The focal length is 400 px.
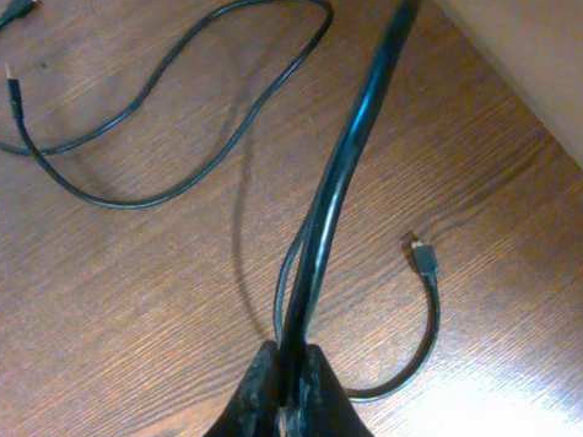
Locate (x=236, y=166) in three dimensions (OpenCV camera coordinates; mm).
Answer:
(-45, -42, 324)

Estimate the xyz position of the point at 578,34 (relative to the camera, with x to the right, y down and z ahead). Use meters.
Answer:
(0.194, -0.124, 0.264)

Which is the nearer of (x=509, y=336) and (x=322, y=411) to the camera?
(x=322, y=411)

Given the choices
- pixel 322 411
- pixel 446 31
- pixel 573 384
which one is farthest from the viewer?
pixel 446 31

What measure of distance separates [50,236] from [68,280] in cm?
3.9

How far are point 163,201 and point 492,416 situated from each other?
0.965 feet

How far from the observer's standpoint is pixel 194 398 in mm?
290

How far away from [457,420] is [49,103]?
41.0cm

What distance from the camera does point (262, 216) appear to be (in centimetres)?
31.5

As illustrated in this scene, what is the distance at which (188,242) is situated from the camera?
313 millimetres

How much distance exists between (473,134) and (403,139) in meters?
0.06

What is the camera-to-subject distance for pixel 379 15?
0.35m

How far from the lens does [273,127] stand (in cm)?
33.0

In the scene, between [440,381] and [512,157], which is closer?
[440,381]

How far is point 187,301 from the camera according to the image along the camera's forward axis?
0.30 meters

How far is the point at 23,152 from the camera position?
1.079 feet

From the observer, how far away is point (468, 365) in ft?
0.95

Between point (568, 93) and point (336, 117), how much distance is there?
0.575ft

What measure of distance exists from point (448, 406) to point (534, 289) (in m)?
0.11

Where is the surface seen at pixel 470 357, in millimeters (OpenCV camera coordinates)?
(132, 103, 291)

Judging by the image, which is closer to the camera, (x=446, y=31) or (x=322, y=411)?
(x=322, y=411)

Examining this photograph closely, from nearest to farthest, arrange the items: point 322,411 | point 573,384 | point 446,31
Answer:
point 322,411 < point 573,384 < point 446,31

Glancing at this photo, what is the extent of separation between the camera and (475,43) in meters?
0.34
